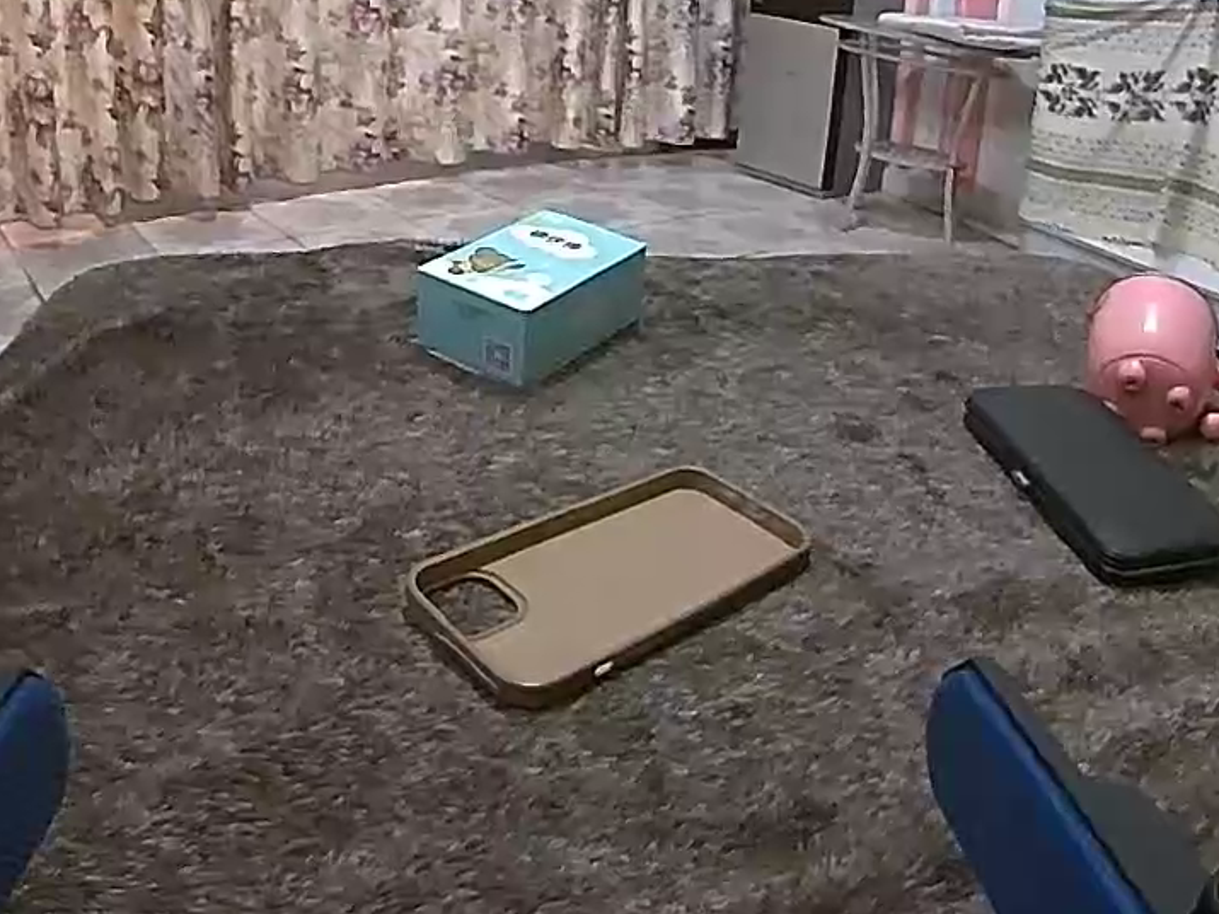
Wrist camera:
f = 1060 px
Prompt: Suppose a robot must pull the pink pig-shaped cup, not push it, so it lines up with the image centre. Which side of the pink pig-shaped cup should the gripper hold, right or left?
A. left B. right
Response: A

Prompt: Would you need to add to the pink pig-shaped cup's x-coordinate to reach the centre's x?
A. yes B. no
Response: B

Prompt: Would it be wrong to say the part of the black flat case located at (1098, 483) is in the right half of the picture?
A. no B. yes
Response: A

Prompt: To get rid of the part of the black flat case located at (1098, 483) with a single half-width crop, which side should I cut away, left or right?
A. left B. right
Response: B

